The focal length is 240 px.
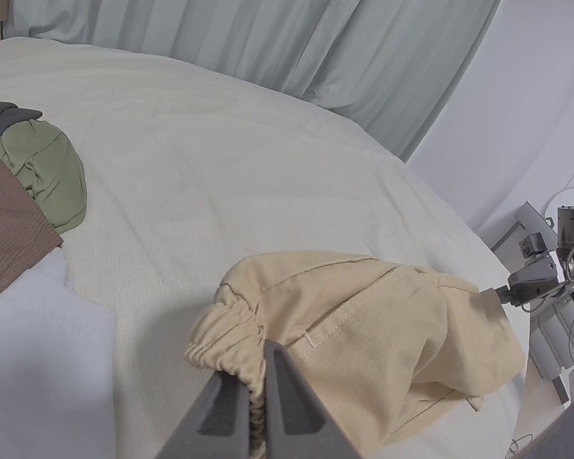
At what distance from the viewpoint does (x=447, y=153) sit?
171.3 cm

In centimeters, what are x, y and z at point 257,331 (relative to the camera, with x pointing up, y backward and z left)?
(-3.7, -8.2, 1.0)

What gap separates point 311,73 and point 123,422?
56.54 inches

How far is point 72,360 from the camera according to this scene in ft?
0.281

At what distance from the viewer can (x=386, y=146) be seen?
1.811m

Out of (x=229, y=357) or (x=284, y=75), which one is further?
(x=284, y=75)

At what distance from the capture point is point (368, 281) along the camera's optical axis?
0.121 m

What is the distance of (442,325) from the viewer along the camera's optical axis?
0.118m

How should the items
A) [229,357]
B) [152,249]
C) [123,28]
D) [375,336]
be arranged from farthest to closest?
1. [123,28]
2. [152,249]
3. [375,336]
4. [229,357]

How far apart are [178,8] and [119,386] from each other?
120.9 cm

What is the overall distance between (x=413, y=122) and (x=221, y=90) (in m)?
1.674

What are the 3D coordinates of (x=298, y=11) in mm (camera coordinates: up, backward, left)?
(1057, -891, -95)

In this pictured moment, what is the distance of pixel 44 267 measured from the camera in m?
0.104

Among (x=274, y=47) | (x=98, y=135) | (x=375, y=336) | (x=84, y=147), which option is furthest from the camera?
(x=274, y=47)

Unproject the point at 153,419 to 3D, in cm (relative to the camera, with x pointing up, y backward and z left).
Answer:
(-11.2, -10.1, 7.3)

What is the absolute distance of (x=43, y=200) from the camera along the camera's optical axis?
127mm

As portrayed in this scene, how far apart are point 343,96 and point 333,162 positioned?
1.025 metres

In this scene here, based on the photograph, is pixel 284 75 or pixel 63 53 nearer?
pixel 63 53

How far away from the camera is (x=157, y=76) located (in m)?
0.525

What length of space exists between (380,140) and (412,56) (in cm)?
66.4

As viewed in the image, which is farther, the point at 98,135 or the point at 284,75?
the point at 284,75

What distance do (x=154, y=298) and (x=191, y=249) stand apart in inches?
2.34

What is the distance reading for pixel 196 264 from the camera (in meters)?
0.194
